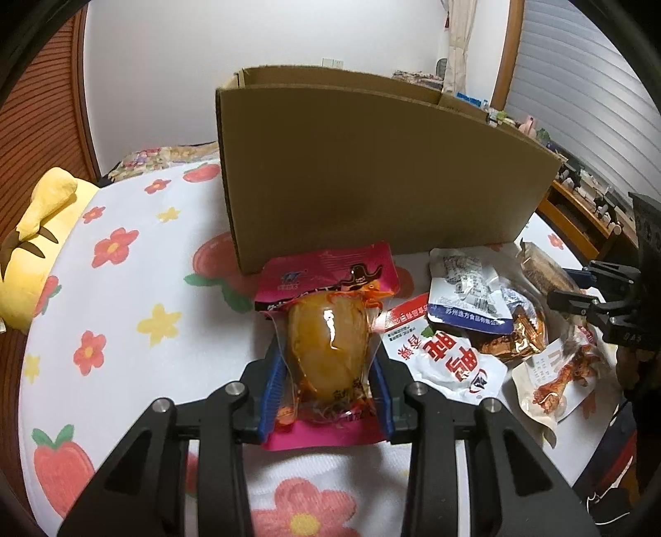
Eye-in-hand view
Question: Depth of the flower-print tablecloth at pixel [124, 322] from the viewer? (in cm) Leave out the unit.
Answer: 13.0

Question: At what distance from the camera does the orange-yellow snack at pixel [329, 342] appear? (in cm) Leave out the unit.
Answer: 9.7

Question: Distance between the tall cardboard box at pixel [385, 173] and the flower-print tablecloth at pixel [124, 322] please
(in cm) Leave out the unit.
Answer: 19.5

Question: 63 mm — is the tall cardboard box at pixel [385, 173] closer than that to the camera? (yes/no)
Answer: No

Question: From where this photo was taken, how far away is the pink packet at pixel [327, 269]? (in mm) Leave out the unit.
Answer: 141

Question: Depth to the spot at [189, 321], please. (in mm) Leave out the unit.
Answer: 141

